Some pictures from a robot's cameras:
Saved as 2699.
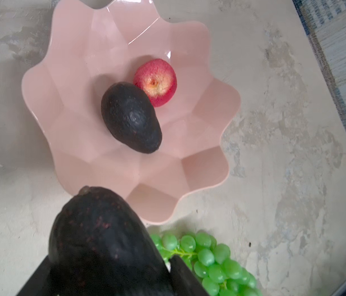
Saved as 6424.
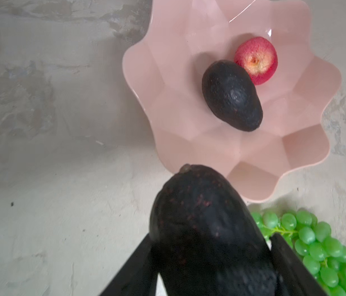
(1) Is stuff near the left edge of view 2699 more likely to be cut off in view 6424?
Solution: no
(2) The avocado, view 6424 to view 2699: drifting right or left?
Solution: left
